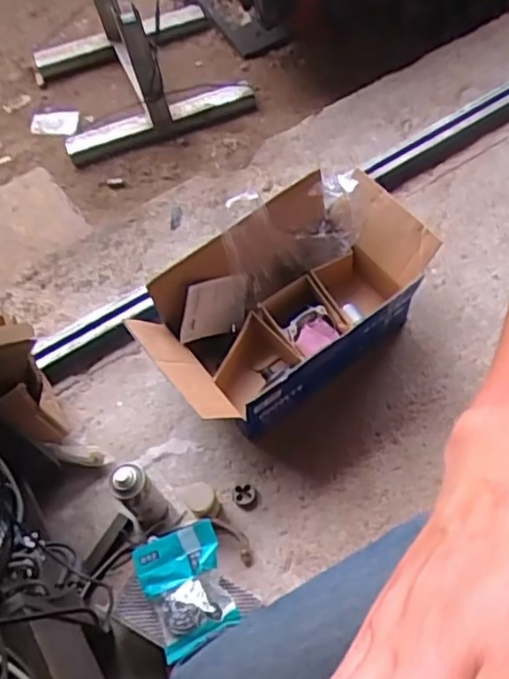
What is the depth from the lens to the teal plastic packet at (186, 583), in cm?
84.4
